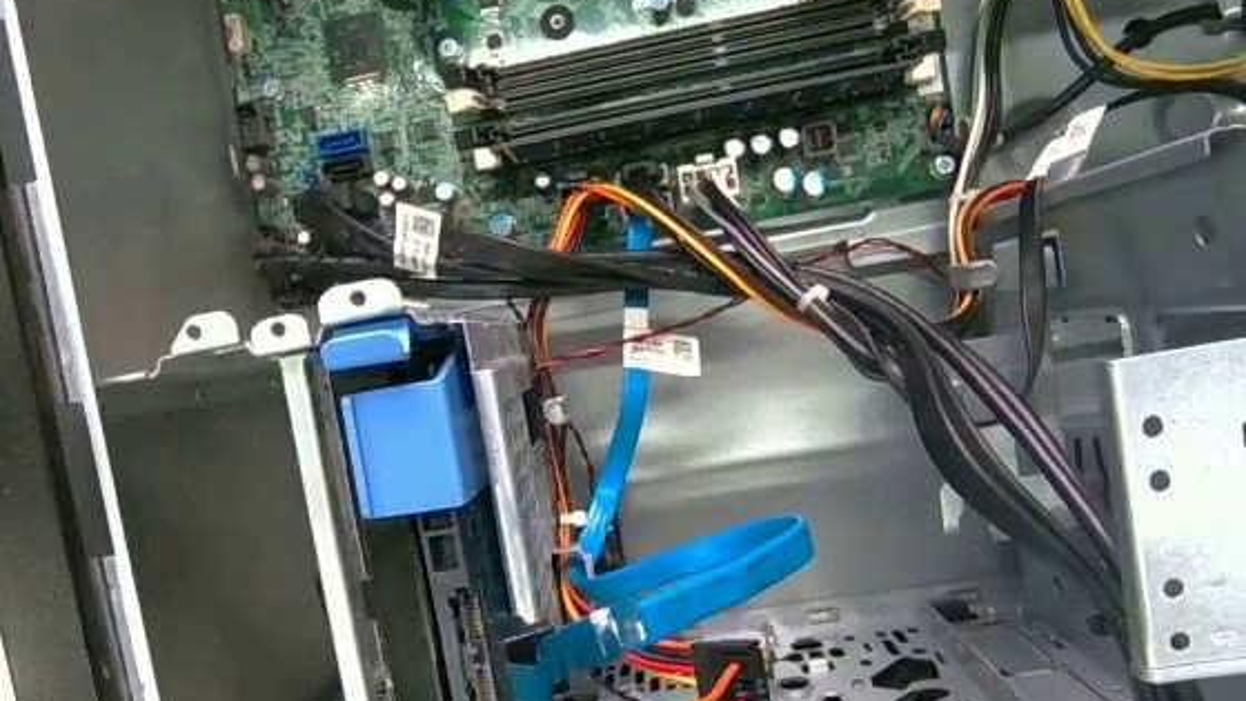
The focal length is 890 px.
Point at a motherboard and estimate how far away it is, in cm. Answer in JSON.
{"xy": [468, 38], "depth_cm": 31.0}
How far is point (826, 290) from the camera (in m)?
0.25
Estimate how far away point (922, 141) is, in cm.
29.4
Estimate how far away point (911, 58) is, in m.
0.28
